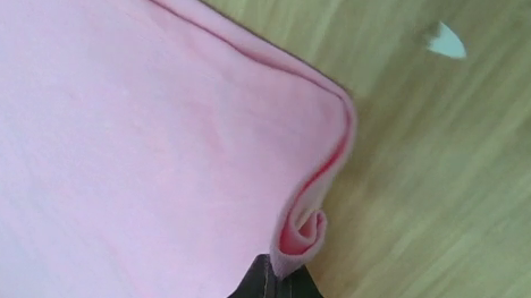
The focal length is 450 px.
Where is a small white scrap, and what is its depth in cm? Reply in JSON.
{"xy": [444, 43], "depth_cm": 13.3}
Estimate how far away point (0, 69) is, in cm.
24.1
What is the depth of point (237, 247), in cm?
23.4
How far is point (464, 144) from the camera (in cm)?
14.8
